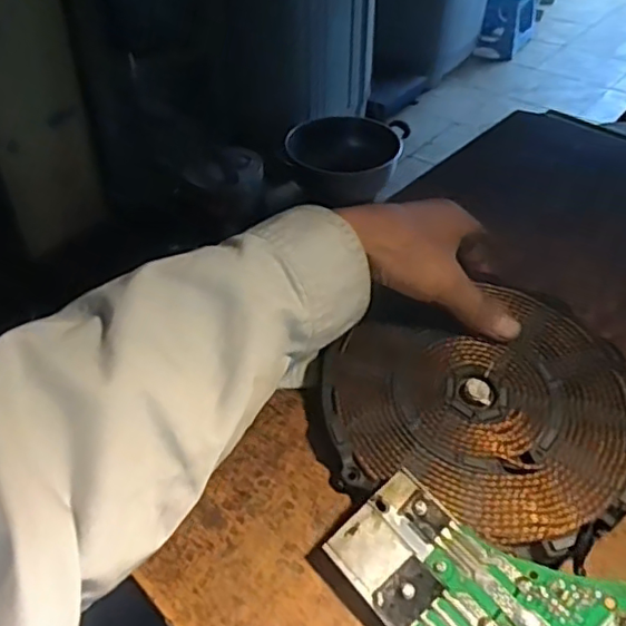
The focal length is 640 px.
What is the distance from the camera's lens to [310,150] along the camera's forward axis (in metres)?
1.94

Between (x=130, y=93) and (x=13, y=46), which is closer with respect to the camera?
(x=13, y=46)

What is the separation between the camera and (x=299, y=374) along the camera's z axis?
44.1 cm

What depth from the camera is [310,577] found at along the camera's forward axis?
358 millimetres

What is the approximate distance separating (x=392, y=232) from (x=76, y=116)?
4.449 ft

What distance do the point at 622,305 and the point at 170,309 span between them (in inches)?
14.04

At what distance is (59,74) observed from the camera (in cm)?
141.3

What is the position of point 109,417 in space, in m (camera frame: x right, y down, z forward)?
(-0.093, 0.047, 0.286)

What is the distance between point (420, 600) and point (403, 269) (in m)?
0.17

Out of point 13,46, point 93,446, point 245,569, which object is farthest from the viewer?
point 13,46

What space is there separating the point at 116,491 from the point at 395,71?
229.6cm

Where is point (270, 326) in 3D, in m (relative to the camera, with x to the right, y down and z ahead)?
(-0.024, 0.007, 0.343)

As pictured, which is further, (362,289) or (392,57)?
(392,57)

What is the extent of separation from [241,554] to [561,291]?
312 millimetres

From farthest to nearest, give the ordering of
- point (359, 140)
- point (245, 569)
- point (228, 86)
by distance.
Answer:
point (359, 140), point (228, 86), point (245, 569)

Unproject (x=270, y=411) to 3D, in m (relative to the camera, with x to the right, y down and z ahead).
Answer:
(-0.030, 0.063, 0.425)

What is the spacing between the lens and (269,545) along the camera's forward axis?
1.202ft

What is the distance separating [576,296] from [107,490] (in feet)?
1.24

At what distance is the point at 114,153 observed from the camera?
1.59m

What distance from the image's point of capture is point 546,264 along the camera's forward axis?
52.8 cm

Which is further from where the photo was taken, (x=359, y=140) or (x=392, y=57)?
(x=392, y=57)

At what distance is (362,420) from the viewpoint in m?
0.40

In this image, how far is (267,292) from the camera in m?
0.34
